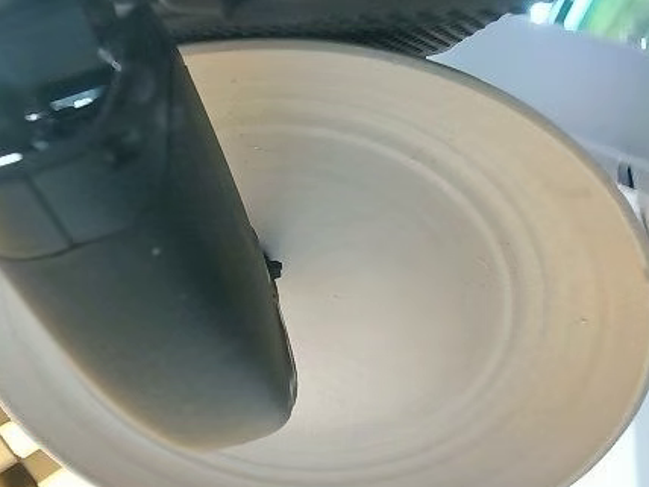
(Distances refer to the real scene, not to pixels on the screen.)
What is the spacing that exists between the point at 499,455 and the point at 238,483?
0.092 m

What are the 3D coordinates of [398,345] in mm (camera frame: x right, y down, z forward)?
(22, 32, 149)

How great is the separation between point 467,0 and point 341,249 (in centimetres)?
7.4

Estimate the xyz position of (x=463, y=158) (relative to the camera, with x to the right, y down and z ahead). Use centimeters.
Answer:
(3.2, -2.0, 11.1)

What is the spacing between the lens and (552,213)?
0.398 ft

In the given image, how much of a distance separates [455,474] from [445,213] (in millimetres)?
94

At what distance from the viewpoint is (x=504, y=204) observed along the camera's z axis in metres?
0.121

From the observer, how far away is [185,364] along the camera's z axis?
77 mm

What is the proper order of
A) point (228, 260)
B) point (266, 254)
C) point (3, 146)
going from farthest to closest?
point (266, 254), point (228, 260), point (3, 146)

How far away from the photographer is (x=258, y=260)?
0.085 metres

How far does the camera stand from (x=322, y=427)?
0.550 feet

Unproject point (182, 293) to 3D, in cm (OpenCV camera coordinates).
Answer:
(-2.2, 0.7, 6.8)

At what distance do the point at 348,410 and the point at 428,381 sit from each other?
0.097 feet

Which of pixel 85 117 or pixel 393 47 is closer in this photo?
pixel 85 117

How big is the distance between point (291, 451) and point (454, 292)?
0.086 metres

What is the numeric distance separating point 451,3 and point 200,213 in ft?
0.152

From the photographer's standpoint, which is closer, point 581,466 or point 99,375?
point 99,375

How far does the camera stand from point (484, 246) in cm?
13.1

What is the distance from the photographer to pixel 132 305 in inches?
2.62

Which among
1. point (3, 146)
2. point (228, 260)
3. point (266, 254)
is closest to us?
point (3, 146)

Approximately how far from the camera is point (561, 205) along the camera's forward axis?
0.119m

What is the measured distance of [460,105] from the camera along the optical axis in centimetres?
9.4

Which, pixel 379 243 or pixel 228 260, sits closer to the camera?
pixel 228 260
